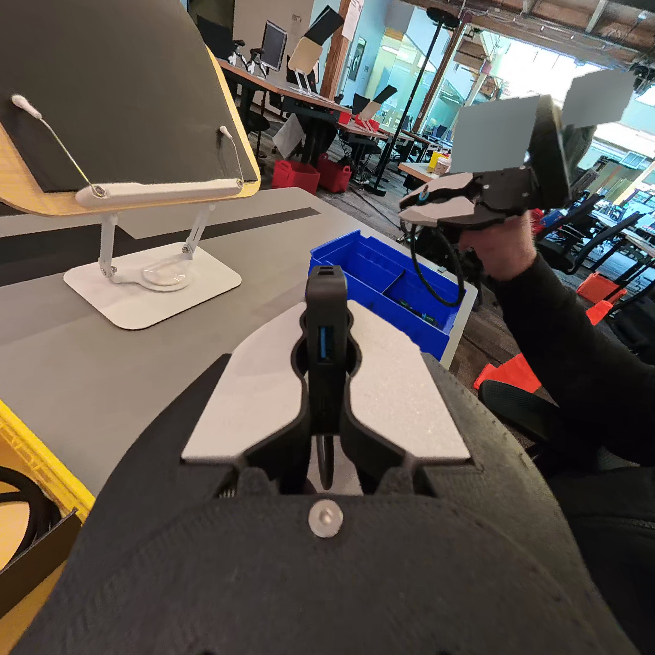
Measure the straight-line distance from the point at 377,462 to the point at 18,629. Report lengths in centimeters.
approx. 30.7 cm

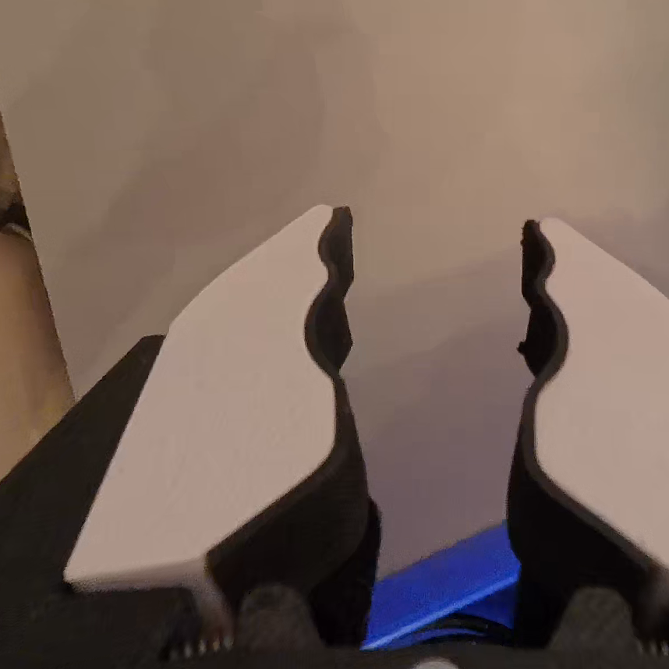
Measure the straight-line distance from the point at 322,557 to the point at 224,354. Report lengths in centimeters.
approx. 3.1 cm

